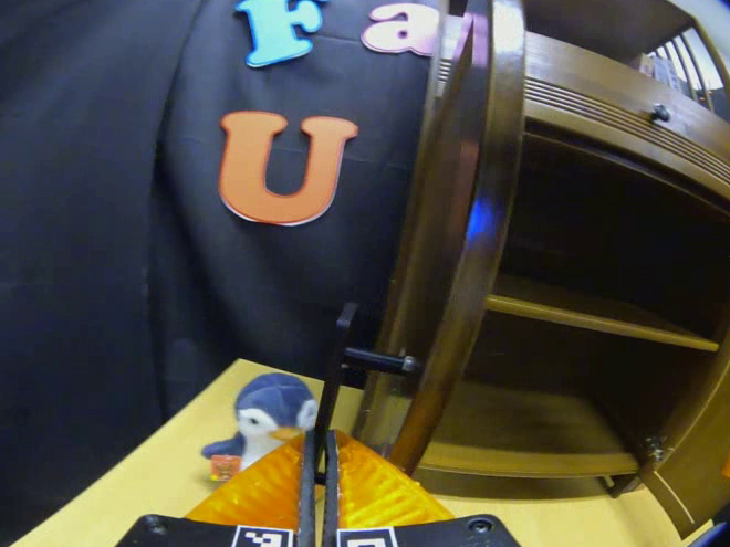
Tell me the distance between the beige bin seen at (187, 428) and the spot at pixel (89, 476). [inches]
No beige bin in view, so I can't say.
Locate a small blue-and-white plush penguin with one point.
(266, 421)
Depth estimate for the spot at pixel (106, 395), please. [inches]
22.6 in.
